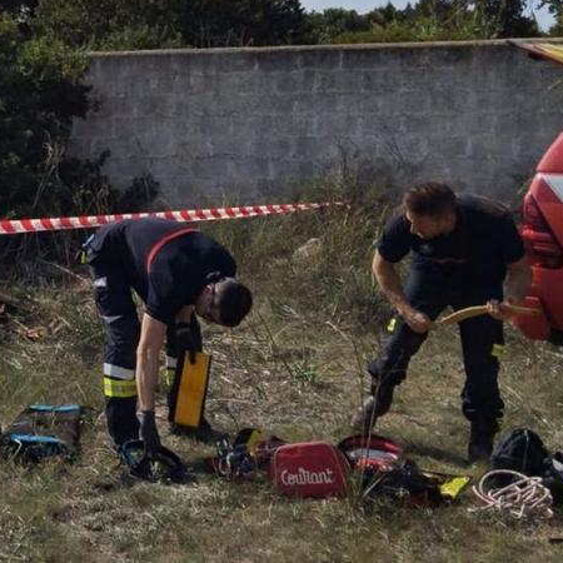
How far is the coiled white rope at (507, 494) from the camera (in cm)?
477.7
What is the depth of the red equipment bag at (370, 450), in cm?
514.1
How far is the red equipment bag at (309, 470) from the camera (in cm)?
485.2
